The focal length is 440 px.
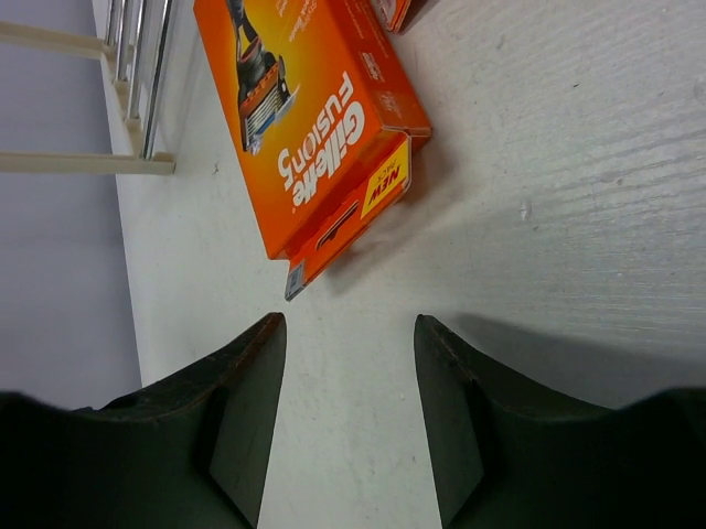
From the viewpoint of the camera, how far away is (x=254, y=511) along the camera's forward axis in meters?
0.11

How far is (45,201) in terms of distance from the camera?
0.62m

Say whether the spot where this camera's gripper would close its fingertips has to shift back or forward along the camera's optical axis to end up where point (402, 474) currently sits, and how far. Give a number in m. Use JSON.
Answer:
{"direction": "forward", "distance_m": 0.038}

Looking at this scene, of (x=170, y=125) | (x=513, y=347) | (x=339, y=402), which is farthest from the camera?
(x=170, y=125)

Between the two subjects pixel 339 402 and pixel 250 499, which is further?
pixel 339 402

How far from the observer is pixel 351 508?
0.22 meters

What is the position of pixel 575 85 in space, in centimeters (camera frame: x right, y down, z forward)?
(6.0, -4.7, 11.4)

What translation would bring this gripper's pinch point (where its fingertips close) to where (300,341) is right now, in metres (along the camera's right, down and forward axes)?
(-0.026, 0.026, 0.099)

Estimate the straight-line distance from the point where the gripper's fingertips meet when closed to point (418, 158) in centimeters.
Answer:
6.6

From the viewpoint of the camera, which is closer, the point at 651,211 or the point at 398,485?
the point at 651,211

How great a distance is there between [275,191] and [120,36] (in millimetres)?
380

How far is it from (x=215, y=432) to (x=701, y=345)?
107 mm

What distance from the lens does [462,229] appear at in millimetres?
149

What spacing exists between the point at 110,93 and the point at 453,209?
0.64 meters

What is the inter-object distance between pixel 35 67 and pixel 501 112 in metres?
0.75

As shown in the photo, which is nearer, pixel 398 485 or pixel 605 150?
pixel 605 150

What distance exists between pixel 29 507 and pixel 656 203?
0.12 m

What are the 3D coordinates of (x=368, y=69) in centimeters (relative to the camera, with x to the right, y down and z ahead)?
(0.6, -6.7, 15.0)

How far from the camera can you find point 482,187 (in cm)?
14.1

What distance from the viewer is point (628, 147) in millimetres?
106

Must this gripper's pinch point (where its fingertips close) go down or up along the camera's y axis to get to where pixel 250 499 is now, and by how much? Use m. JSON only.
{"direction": "down", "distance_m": 0.038}

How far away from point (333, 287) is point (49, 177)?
0.61 m

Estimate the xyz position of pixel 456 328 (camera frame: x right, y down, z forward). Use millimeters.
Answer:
(38, 24, 155)

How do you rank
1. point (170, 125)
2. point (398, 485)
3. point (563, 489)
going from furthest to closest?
point (170, 125)
point (398, 485)
point (563, 489)

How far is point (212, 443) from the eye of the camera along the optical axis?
0.08 metres

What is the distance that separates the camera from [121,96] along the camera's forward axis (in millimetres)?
435

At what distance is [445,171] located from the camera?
152mm
